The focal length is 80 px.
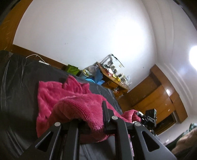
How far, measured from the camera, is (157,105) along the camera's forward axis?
252.3 cm

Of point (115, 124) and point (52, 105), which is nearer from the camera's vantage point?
point (115, 124)

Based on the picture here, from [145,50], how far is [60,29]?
101.68 inches

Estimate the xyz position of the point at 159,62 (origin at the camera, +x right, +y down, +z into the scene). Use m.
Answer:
(3.068, -1.059, 2.736)

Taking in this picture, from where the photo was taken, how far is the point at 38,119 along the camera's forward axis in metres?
0.18

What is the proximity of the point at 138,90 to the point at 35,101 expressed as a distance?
4.39 meters

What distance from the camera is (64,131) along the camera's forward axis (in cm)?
6.2

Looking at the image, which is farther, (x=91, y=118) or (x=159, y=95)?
(x=159, y=95)

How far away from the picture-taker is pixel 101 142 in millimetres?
317

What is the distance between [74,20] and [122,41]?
4.002 ft

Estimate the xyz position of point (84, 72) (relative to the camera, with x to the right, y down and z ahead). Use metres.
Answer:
(-0.322, -0.258, 1.752)

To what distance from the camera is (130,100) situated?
3.90 m

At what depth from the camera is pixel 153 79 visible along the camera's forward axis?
332.2 centimetres

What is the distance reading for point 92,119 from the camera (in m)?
0.07

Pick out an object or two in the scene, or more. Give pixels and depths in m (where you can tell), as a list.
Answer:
- fleece (79, 107): 0.077 m
- dark sheet (18, 86)

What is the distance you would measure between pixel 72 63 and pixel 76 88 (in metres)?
1.36

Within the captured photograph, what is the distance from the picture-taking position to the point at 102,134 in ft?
0.22

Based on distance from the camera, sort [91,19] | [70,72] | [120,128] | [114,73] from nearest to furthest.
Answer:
[120,128] < [91,19] < [70,72] < [114,73]
